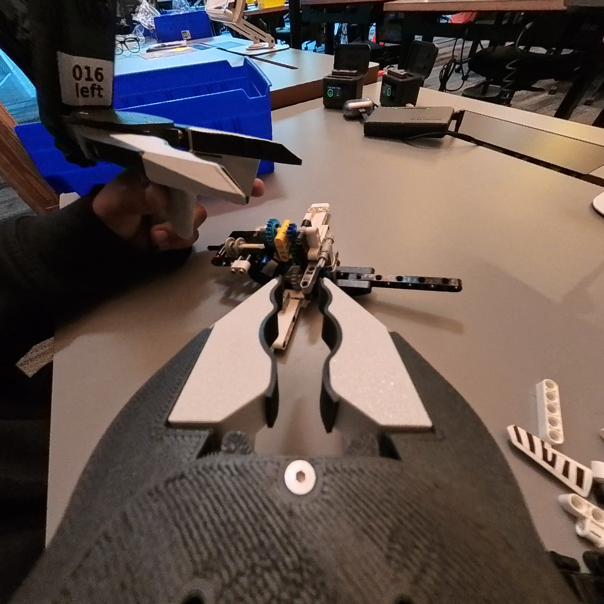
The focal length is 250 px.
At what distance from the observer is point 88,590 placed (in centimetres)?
3.7

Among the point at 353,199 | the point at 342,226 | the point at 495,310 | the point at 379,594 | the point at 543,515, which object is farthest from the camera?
the point at 353,199

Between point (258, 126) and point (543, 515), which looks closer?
point (543, 515)

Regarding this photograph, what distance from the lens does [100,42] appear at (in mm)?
174

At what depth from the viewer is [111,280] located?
0.256 metres

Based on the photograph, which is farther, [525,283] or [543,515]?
[525,283]

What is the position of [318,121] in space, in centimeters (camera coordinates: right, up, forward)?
(3.3, 35.8, 50.3)

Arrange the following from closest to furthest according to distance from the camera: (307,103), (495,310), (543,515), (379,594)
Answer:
(379,594)
(543,515)
(495,310)
(307,103)

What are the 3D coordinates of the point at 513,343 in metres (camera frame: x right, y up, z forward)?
(0.155, -0.031, 0.186)

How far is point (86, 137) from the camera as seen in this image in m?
0.152

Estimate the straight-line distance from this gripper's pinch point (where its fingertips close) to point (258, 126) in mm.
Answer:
280

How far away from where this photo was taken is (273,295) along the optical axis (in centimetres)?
11.5

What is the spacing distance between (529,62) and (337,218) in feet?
6.185

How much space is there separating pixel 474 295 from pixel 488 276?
3.0 centimetres

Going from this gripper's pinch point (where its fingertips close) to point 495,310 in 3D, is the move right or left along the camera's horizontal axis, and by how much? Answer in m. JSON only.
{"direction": "right", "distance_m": 0.156}

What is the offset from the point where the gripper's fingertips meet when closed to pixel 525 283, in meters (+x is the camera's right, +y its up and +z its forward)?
(0.193, 0.002, 0.067)

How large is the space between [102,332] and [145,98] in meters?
0.426

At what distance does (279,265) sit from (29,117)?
4900 millimetres

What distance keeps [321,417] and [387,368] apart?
0.320 ft

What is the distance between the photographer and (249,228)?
300 mm

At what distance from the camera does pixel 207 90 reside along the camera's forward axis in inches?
17.14

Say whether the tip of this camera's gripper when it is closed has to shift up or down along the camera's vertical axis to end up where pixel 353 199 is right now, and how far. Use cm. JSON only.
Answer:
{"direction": "up", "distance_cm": 11.5}

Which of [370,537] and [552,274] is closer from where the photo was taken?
[370,537]

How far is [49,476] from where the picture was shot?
0.509 feet

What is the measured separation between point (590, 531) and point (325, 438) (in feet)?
0.418

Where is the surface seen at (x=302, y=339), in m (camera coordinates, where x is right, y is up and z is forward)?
(0.001, -0.030, 0.202)

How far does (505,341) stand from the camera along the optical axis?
188 millimetres
